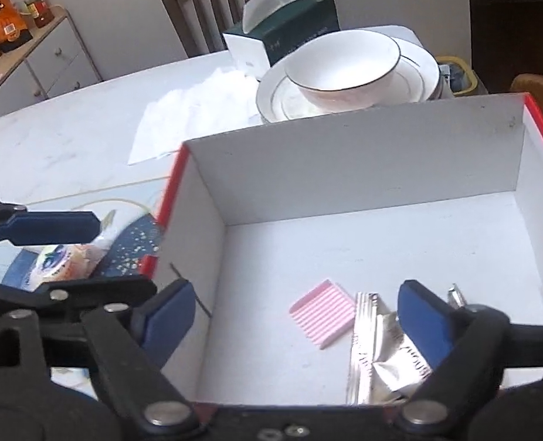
1. Tell me the distance from the viewpoint to the surface at (430, 151).
[A] 20.5 cm [B] 54.0 cm [C] 87.5 cm [D] 33.3 cm
[D]
2. Tell me the distance from the viewpoint to the surface at (338, 127).
[A] 81.4 cm [B] 51.7 cm [C] 32.8 cm [D] 128.3 cm
[C]
3. Tell me the distance from the viewpoint to the surface at (477, 29).
[A] 189.7 cm [B] 405.3 cm [C] 88.8 cm
[A]
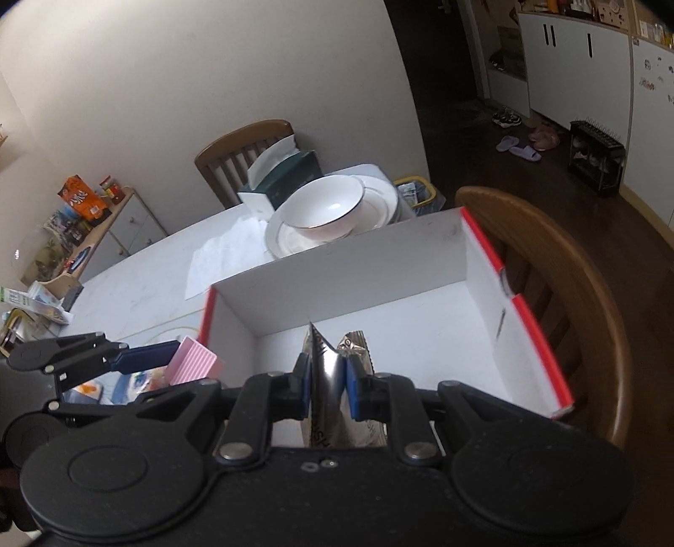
4. Tell me the distance from the viewpoint to the surface at (539, 356).
[A] 46.4 cm [B] 75.8 cm [C] 17.4 cm [D] 28.4 cm
[C]
5. Tell me the distance from the viewpoint to the surface at (597, 294).
[A] 24.3 cm [B] 51.0 cm
[A]
6. Tell me the distance from the viewpoint to the surface at (565, 229).
[A] 192.6 cm [B] 302.7 cm [C] 122.6 cm
[C]
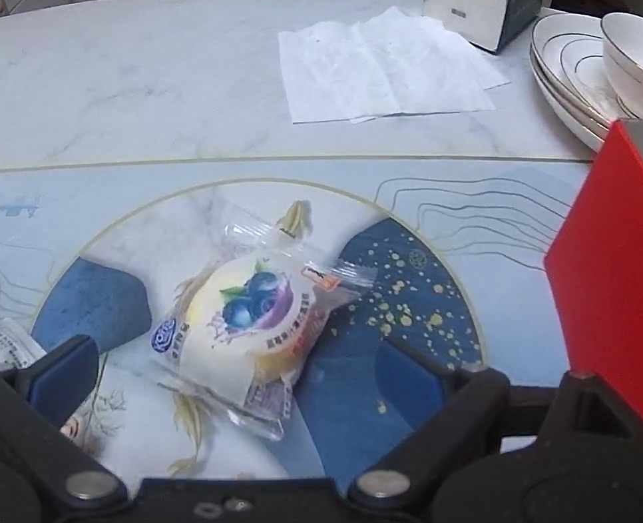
7. Tell me the distance from the viewpoint to the surface at (126, 452).
[A] 13.1 cm [B] 21.3 cm
[B]
8. Tell me the distance from the viewpoint to the surface at (543, 338).
[A] 13.7 cm [B] 25.9 cm
[B]
9. Tell me the distance from the viewpoint to the surface at (341, 76).
[A] 21.1 cm [B] 39.4 cm
[B]
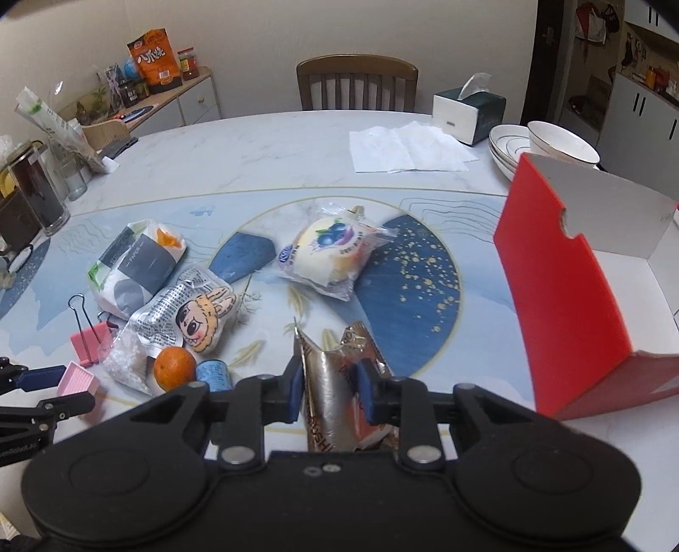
10. Tell me the distance from the viewpoint to the surface at (379, 215).
[A] 21.0 cm [B] 34.9 cm
[B]
11. Tell me the distance from the viewpoint to the surface at (71, 242).
[A] 62.9 cm [B] 37.6 cm [C] 105.1 cm [D] 22.5 cm
[B]
12. Tell me the distance from the viewpoint to the surface at (67, 336).
[A] 47.9 cm [B] 7.9 cm [C] 14.4 cm [D] 26.3 cm
[D]
